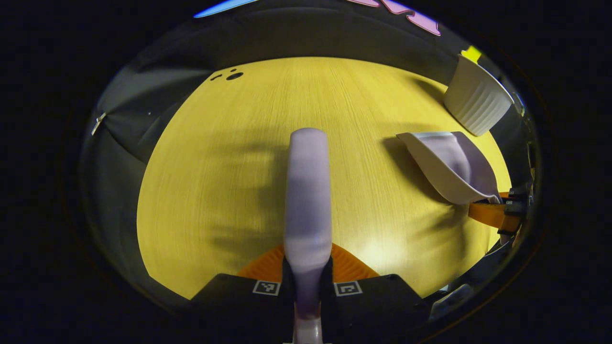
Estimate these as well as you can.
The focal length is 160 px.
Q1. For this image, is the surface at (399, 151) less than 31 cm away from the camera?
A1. yes

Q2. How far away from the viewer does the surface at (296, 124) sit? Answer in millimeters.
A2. 236

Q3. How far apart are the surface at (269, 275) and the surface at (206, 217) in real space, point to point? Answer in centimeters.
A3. 15.3

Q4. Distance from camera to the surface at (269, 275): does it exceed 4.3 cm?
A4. yes

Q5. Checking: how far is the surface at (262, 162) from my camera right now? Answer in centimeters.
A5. 20.9

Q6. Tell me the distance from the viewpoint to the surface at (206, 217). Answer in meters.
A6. 0.177

